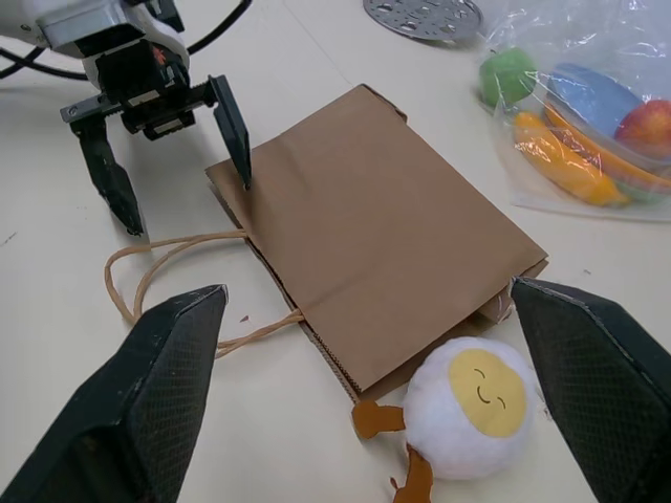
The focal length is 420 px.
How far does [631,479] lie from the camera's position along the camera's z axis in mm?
62

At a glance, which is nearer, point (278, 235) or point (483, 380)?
point (483, 380)

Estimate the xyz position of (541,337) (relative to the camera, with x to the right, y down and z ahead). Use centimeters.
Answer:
(4.6, 1.9, 8.8)

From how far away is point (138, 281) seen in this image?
10.76 inches

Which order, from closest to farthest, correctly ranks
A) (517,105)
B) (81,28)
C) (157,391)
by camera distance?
(157,391) < (81,28) < (517,105)

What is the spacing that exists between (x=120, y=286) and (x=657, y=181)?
0.489 meters

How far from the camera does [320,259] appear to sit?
10.96 inches

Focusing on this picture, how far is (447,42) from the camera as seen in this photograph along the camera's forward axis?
56.5 centimetres

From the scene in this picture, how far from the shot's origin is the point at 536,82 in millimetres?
455

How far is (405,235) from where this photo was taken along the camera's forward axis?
281 millimetres

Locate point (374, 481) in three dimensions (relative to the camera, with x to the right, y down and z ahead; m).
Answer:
(0.026, 0.128, 0.228)

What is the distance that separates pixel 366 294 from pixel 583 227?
257mm

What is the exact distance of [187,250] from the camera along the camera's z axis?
0.293 meters

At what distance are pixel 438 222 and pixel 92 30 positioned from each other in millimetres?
220

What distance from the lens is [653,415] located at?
0.058m

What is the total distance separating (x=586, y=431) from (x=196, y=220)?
282mm

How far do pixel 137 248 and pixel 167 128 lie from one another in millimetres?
87

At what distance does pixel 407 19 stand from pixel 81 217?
483mm

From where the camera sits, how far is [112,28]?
190mm

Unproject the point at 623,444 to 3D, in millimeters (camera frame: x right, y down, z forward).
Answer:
(47, 31, 64)

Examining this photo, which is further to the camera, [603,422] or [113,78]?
[113,78]

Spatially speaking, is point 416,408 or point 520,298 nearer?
point 520,298

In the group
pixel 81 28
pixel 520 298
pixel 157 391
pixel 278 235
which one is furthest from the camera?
pixel 278 235
